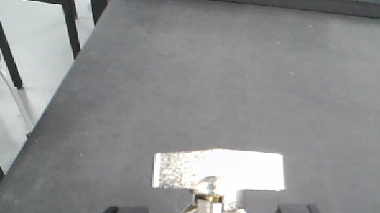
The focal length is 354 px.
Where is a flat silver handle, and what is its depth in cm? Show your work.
Position in the image: (218, 170)
Opposite edges: (153, 172), (283, 172)
Span in the image = 283 - 153 = 130 px
Real span ≈ 4.9 cm
Depth = focal length · real span / span in the image = 354 · 4.9 / 130 = 13.3 cm
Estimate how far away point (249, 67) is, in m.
0.706
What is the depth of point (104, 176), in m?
0.486
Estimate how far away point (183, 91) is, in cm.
65.5
